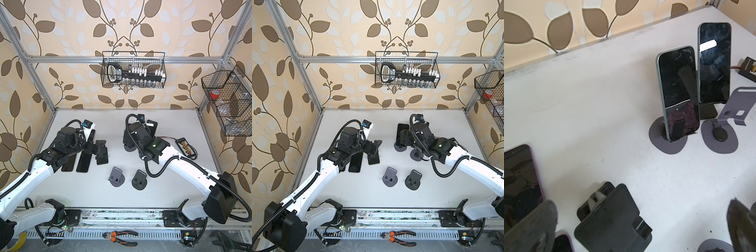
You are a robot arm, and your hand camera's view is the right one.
Input: Figure out the distance from the fingertips to the flat black stand near (612, 225).
A) 1.4 in
B) 2.7 in
C) 5.4 in
Output: C
